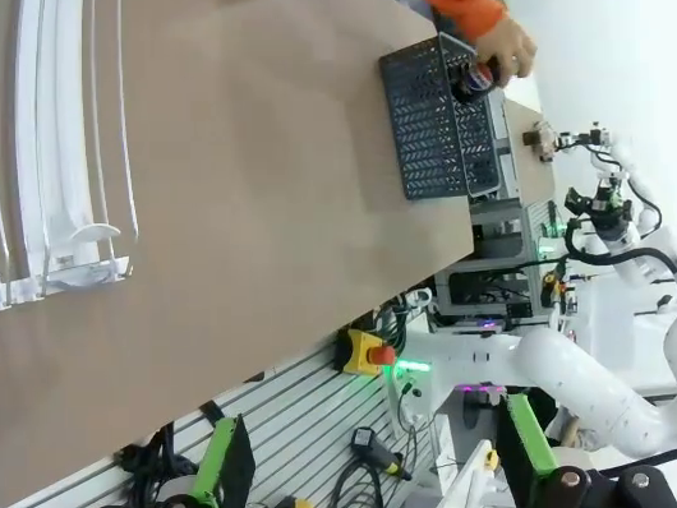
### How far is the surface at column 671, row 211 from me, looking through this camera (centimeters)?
around 340.0 centimeters

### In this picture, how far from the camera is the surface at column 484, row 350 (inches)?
around 35.9 inches

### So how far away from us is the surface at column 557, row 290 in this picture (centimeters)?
around 269.3 centimeters

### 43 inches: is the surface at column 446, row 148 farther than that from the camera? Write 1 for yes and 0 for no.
0

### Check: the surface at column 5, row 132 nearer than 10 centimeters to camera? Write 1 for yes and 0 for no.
0

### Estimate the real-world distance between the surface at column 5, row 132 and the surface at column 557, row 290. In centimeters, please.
around 292.9 centimeters

